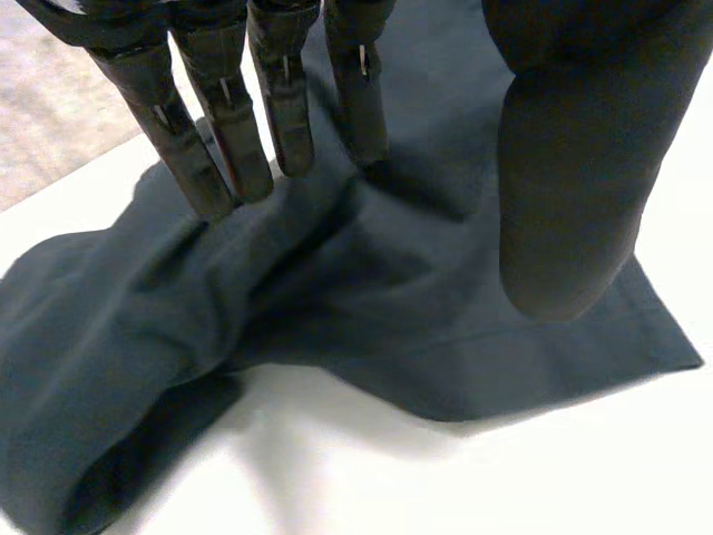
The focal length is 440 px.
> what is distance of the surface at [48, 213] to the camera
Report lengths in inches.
Depth: 21.0in.
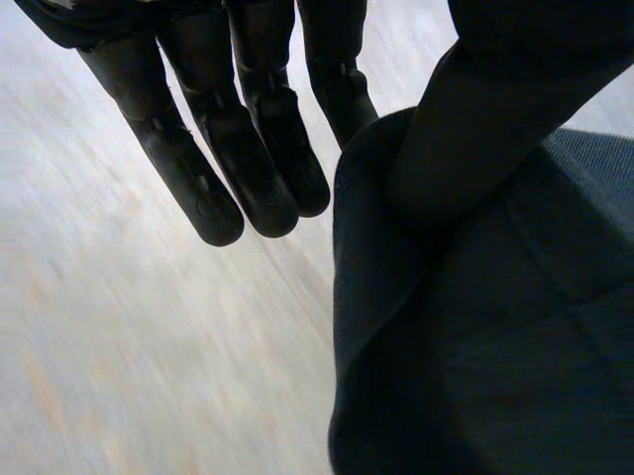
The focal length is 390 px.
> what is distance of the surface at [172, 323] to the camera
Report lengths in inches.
Depth: 21.5in.
